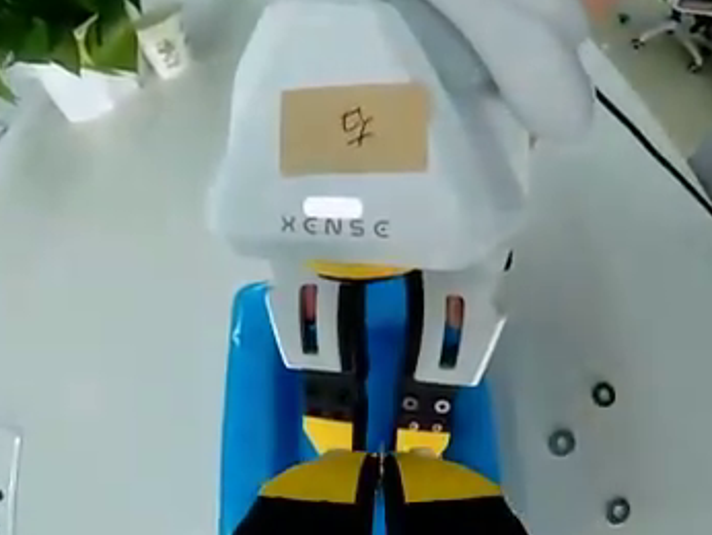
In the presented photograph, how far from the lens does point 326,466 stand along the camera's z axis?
105 millimetres

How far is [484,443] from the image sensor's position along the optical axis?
7.10 inches

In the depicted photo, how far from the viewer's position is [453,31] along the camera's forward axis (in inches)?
2.69

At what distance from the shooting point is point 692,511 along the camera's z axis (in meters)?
0.163

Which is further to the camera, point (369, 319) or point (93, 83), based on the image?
point (93, 83)

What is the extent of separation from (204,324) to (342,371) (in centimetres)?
15.3

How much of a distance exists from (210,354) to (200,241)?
9.6 cm

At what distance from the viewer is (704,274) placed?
0.242 meters

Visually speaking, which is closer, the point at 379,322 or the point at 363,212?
the point at 363,212

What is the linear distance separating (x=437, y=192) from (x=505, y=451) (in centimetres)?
19.1

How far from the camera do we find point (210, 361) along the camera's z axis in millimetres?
263

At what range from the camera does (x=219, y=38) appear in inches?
20.64

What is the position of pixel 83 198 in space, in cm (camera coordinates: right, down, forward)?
(-27.6, -6.8, 37.4)

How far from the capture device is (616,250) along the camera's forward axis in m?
0.266

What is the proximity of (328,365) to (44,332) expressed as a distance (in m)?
0.283

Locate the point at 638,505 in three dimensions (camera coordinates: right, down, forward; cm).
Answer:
(15.4, 13.3, 17.6)

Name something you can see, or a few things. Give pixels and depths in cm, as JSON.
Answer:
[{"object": "container", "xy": [250, 420], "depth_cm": 20.6}]

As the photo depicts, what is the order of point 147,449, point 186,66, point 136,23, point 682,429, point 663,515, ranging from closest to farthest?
point 663,515
point 682,429
point 147,449
point 136,23
point 186,66
